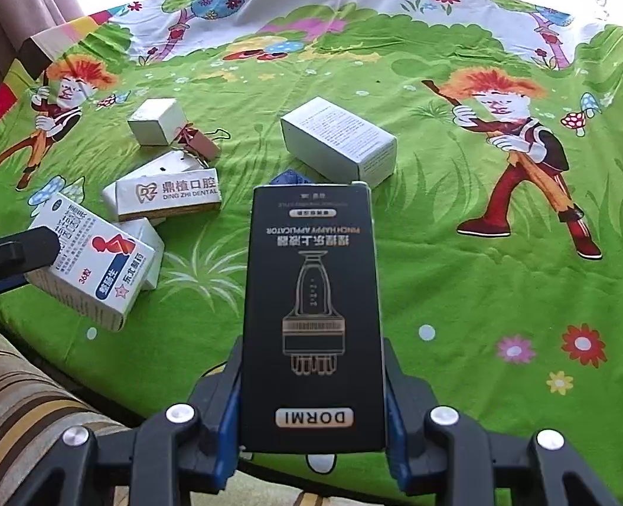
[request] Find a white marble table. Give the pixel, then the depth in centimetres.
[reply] I don't see any white marble table in this image.
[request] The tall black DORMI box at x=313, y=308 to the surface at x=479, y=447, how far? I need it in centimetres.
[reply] About 5.7 centimeters.
